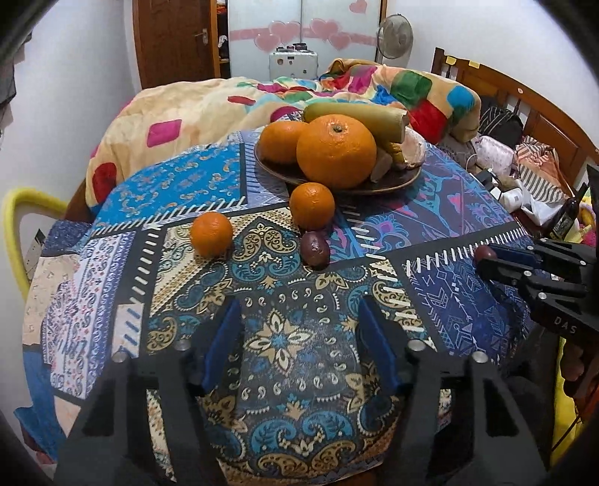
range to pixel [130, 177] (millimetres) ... 256
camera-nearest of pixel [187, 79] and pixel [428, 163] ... pixel [428, 163]
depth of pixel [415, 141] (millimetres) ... 221
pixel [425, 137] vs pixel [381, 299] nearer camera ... pixel [381, 299]
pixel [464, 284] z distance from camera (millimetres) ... 142
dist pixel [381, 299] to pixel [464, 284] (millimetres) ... 73
